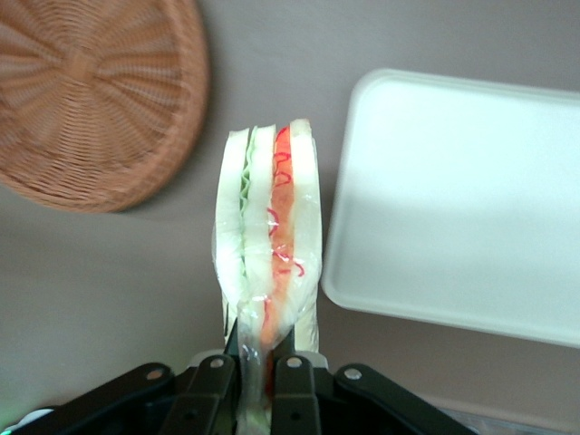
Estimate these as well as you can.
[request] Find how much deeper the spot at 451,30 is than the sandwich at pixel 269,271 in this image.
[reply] Approx. 7.3 inches.
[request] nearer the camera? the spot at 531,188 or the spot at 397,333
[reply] The spot at 531,188.
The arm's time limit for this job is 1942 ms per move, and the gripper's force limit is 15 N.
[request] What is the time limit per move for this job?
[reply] The time limit is 1942 ms per move.
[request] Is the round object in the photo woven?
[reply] Yes, the round object has a woven texture.
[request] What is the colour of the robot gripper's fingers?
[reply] The gripper's fingers are black.
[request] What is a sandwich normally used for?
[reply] Eating as food
